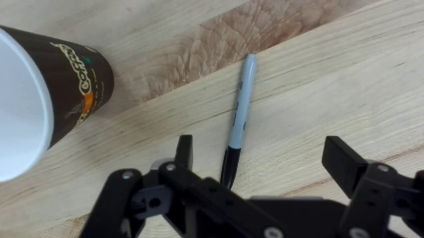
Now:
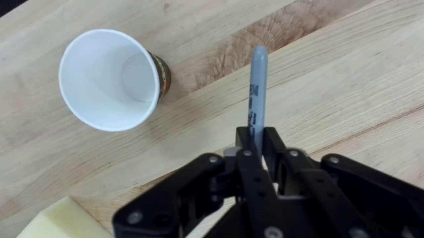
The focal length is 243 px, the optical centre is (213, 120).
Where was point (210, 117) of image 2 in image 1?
[168, 136]
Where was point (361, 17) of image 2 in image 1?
[384, 11]
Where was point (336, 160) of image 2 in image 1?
on the gripper
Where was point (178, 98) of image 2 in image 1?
[124, 108]
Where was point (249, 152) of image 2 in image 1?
on the gripper
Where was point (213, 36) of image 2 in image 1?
[174, 24]
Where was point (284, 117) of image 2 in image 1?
[268, 142]
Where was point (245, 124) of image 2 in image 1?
[216, 148]
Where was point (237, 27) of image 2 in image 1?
[209, 14]
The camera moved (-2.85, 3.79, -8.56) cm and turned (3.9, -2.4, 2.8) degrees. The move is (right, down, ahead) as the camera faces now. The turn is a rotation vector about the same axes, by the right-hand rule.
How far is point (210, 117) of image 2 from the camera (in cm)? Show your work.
Same point in image 1: (168, 136)
Lens distortion: small
Corrected for the turn = (168, 136) rotated by (-3.9, 2.4, -2.8) degrees = (179, 154)
Disparity in y = 154 - 117 = 37 px
Pixels from centre = 154 - 120 = 34 px
Depth = (focal length * move down - pixels from centre * move ahead) / disparity = (243 * 3.79 - 34 * (-8.56)) / 37 = (920.97 - (-291.04)) / 37 = 1212.01 / 37 = 32.8 cm
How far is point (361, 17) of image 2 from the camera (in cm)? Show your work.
Same point in image 1: (384, 11)
Lens distortion: small
Corrected for the turn = (384, 11) rotated by (-3.9, 2.4, -2.8) degrees = (389, 19)
Disparity in x = 389 - 361 = 28 px
Pixels from centre = 389 - 213 = 176 px
Depth = (focal length * move right - pixels from centre * move ahead) / disparity = (243 * (-2.85) - 176 * (-8.56)) / 28 = (-692.55 - (-1506.56)) / 28 = 814.01 / 28 = 29.1 cm
